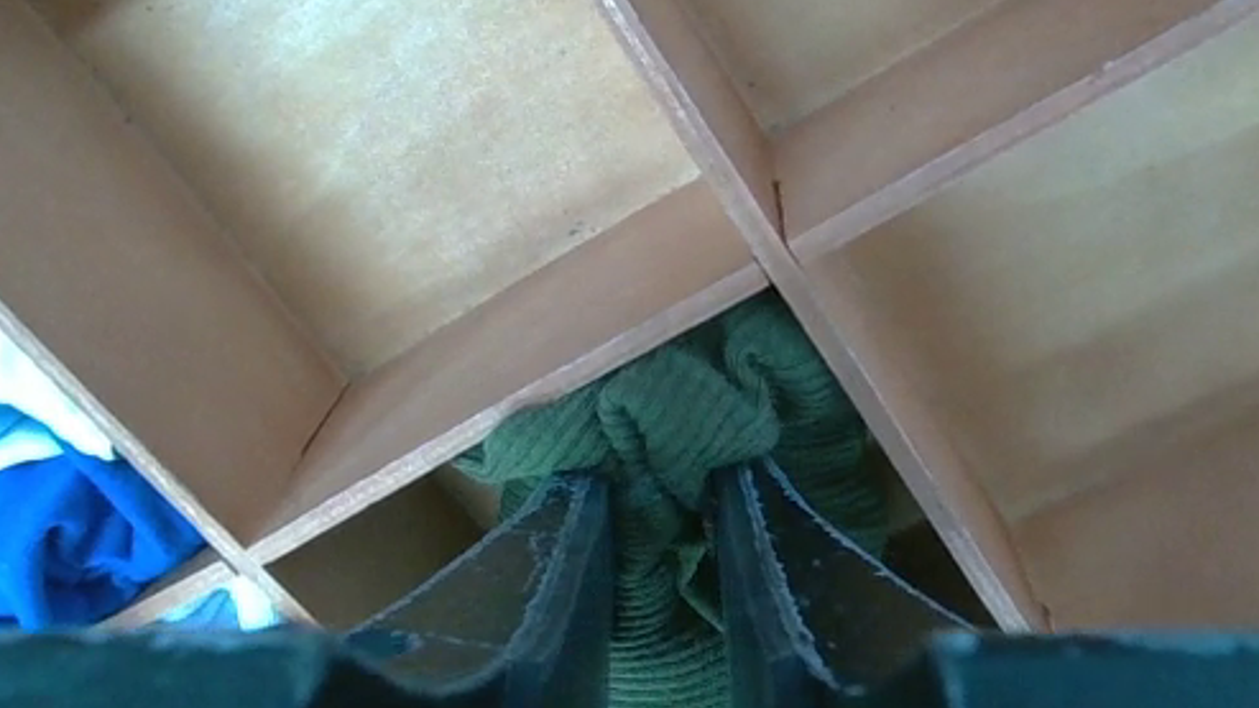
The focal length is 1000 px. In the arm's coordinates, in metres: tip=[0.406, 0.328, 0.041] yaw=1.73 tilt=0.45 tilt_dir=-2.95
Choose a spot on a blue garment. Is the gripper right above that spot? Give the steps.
Blue garment: at (49, 543)
Spot straight below the gripper: (668, 448)
Gap right in the picture ~ -0.080 m
Gap up in the picture ~ 0.000 m
Picture right, in the arm's axes = (cos(yaw), sin(yaw)) = (cos(1.73), sin(1.73)) = (-0.159, 0.987)
Picture up, in the arm's axes = (-sin(yaw), cos(yaw)) = (-0.987, -0.159)
Move = gap right * picture right + gap up * picture up = -0.080 * (-0.159, 0.987) + 0.000 * (-0.987, -0.159) = (0.013, -0.079) m
Target = tip + move = (0.406, 0.328) + (0.013, -0.079) = (0.419, 0.249) m
Length of the move = sqrt(0.013**2 + (-0.079)**2) = 0.080 m
Lined up (within 0.02 m)? 0.080 >= 0.02, so no
